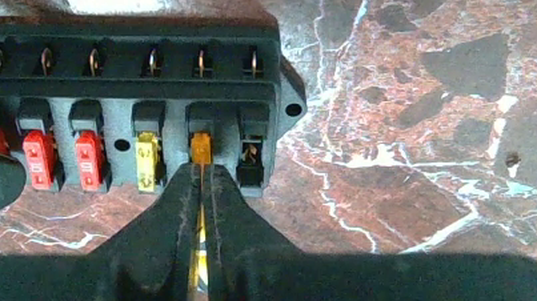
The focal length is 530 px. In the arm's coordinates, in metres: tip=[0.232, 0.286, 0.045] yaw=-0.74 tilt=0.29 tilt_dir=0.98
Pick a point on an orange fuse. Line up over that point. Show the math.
Orange fuse: pixel (199, 144)
Where the gripper would land: (188, 155)
Gap right in the picture ≈ 0.004 m
Gap up in the picture ≈ 0.009 m
Picture right, in the arm's axes = (cos(yaw), sin(yaw)) = (cos(-0.74), sin(-0.74)) = (0.738, -0.674)
Picture up, in the arm's axes = (-sin(yaw), cos(yaw)) = (0.674, 0.738)
Move = gap right × picture right + gap up × picture up = 0.004 × (0.738, -0.674) + 0.009 × (0.674, 0.738) = (0.009, 0.004) m
Target = tip + move = (0.232, 0.286) + (0.009, 0.004) = (0.241, 0.290) m
Length of the move = √(0.009² + 0.004²) = 0.010 m
Lined up to begin with (within 0.02 m)? 0.010 < 0.02, so yes
